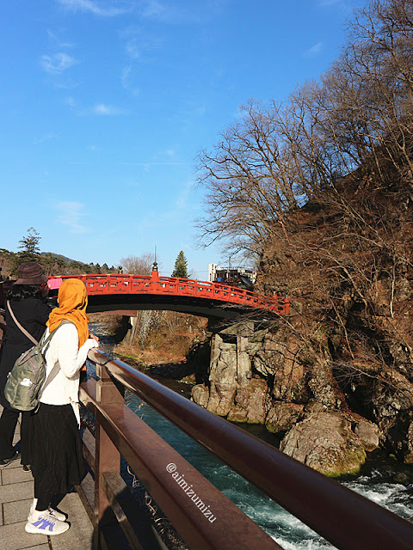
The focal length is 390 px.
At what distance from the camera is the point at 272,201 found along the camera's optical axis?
95.6 feet

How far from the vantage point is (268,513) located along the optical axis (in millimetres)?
11148

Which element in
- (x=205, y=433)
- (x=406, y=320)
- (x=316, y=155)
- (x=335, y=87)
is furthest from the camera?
(x=316, y=155)

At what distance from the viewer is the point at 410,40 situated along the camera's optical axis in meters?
17.4

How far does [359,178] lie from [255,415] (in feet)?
53.7

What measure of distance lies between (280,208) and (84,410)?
80.8ft

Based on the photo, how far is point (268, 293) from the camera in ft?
81.7

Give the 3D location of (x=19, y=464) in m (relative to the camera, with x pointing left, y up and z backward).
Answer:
(1.97, -2.00, -4.09)

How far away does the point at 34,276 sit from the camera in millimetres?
3613

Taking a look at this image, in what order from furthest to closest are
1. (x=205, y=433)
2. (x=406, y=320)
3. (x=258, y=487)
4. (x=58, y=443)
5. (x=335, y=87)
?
(x=335, y=87)
(x=406, y=320)
(x=58, y=443)
(x=205, y=433)
(x=258, y=487)

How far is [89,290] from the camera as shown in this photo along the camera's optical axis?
1895cm

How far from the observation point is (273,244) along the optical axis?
24859mm

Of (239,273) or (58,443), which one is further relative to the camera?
(239,273)

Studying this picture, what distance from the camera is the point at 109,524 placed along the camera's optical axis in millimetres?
2396

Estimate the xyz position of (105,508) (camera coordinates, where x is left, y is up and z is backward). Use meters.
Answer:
(0.62, -1.44, -2.40)

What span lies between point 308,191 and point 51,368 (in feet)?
85.9

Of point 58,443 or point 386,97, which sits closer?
point 58,443

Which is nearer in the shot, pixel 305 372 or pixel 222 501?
pixel 222 501

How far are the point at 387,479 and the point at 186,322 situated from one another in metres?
27.0

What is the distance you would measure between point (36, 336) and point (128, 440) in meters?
2.11

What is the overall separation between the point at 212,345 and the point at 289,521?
47.9ft

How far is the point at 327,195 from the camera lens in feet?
79.9

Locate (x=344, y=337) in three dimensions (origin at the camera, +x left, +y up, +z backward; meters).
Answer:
(-6.91, -3.12, -19.47)
